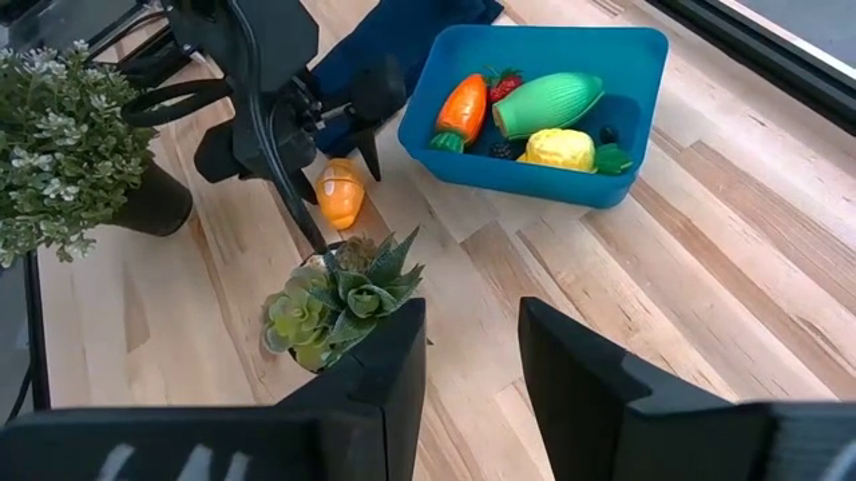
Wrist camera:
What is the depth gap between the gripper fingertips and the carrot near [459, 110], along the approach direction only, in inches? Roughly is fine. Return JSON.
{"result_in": 12}

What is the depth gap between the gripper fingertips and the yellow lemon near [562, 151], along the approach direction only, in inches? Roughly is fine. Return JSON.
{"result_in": 9}

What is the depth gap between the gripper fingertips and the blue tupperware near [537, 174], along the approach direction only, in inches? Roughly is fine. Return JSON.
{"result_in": 9}

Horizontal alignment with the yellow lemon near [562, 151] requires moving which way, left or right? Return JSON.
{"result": "right"}

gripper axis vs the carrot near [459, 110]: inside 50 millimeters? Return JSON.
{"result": true}

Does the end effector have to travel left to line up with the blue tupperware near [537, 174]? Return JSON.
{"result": false}

